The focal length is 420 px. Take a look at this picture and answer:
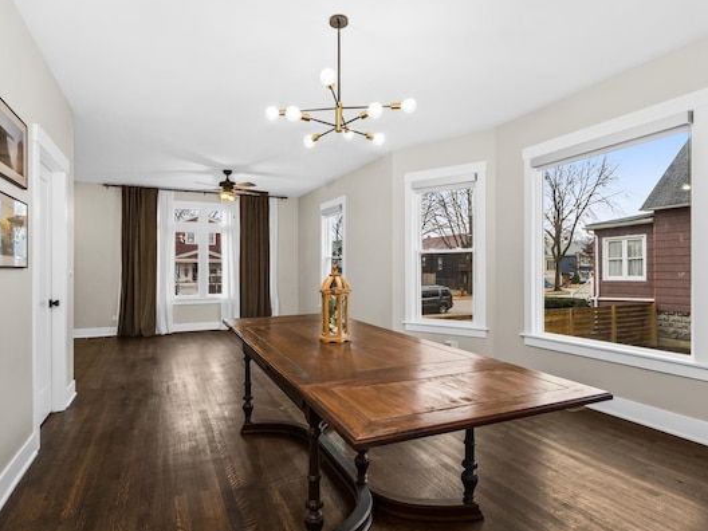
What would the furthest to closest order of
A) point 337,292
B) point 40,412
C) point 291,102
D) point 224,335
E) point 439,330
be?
point 224,335 > point 439,330 > point 291,102 > point 40,412 > point 337,292

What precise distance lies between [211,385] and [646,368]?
364cm

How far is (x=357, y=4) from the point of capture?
2241 millimetres

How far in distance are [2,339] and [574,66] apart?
3.85 meters

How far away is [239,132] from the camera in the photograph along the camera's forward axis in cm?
427

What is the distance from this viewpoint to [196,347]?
5.90 meters

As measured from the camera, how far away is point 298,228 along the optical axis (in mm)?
8168

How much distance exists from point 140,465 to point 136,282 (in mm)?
4989

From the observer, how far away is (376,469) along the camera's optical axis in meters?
2.38

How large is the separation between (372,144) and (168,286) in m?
4.43

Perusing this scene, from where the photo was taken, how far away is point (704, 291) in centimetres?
270

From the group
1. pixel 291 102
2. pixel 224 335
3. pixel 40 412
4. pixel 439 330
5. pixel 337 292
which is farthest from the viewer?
pixel 224 335

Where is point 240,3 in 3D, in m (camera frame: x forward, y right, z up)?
(2.22, -0.60, 1.38)

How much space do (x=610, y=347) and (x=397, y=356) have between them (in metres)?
2.19

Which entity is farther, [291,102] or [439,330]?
[439,330]

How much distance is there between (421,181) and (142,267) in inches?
190

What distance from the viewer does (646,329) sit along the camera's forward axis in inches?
125

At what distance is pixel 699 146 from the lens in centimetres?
274

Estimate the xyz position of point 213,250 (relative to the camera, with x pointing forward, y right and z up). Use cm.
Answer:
(758, -254, 28)

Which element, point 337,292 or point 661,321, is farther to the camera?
point 661,321

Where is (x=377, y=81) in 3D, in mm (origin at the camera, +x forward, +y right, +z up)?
(3155, 172, 1371)

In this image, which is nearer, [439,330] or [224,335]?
[439,330]

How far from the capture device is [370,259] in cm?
548
